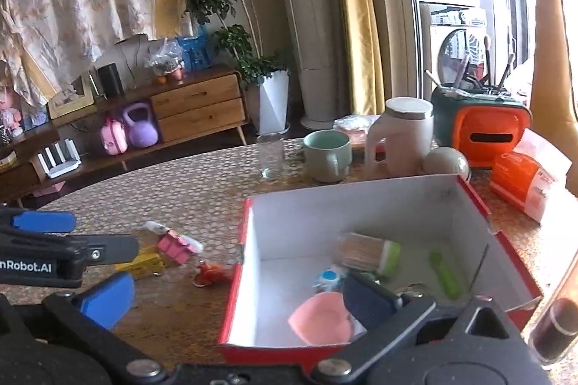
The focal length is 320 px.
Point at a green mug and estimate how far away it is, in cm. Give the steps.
Position in the image: (327, 155)
Opposite edges: (304, 159), (352, 154)
Span in the image = √((352 − 304)² + (159 − 154)²) = 48 px
Actual span ≈ 8.5 cm
Depth = focal length × actual span / span in the image = 320 × 8.5 / 48 = 56.7 cm
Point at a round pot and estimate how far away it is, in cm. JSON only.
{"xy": [444, 164], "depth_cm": 43.0}
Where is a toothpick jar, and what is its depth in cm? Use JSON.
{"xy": [371, 251], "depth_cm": 35.7}
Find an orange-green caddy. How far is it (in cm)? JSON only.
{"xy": [481, 129], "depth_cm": 44.3}
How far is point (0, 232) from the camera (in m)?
0.125
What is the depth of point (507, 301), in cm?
21.9
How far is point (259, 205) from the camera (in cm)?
38.9
